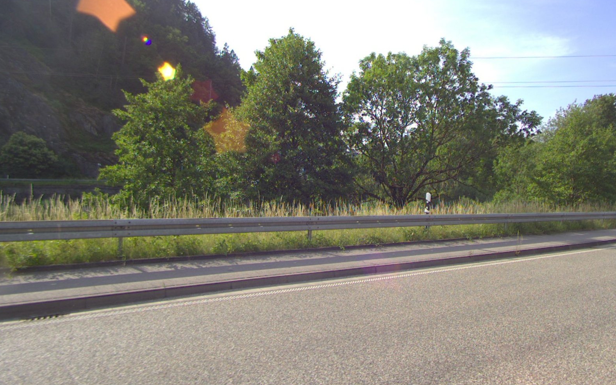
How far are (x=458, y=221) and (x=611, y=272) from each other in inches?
193

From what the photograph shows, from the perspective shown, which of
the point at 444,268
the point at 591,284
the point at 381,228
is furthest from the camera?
the point at 381,228

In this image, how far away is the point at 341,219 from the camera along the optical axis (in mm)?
9433

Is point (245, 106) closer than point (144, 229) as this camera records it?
No

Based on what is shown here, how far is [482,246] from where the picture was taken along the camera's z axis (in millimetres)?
10072

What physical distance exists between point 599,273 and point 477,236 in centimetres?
444

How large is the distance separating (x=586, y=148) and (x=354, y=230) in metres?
26.7

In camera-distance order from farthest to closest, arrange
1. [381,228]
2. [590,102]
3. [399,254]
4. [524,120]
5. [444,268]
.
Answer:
[590,102] > [524,120] > [381,228] > [399,254] > [444,268]

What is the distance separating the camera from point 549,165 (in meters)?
33.9

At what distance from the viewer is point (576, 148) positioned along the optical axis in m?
27.2

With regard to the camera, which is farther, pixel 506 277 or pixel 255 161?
pixel 255 161

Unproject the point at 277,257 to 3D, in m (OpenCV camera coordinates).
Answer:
(-0.63, 1.27, 7.81)

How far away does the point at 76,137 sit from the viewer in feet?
250

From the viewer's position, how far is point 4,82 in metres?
74.8

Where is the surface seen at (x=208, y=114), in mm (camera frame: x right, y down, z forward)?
(-4974, -3725, 19448)

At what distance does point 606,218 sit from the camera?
711 inches

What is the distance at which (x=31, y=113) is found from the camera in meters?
72.7

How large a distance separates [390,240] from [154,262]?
5839 mm

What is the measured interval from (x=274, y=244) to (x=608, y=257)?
841 cm

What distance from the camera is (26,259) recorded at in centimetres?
623

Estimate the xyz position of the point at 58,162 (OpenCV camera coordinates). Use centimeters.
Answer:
(-4466, -509, 6998)

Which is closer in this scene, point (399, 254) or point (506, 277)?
point (506, 277)

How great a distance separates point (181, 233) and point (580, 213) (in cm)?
1662
